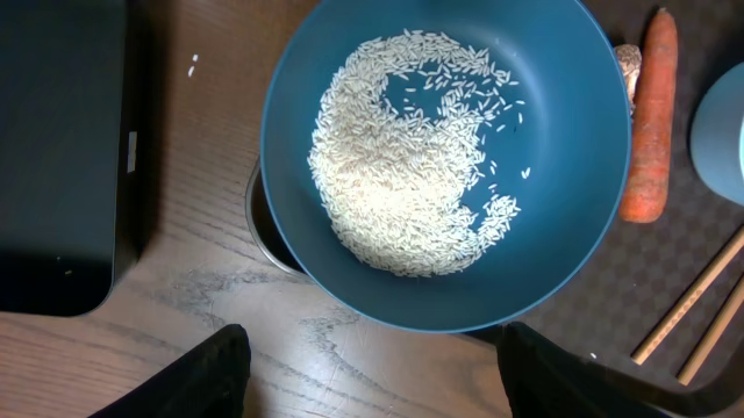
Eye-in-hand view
- To find the orange carrot in a copy of this photo rotated 180 degrees, should you look on the left or right?
- left
- Which of left or right would make the claim 'the orange carrot isn't on the gripper's ___' the truth, judging by the camera view?
- left
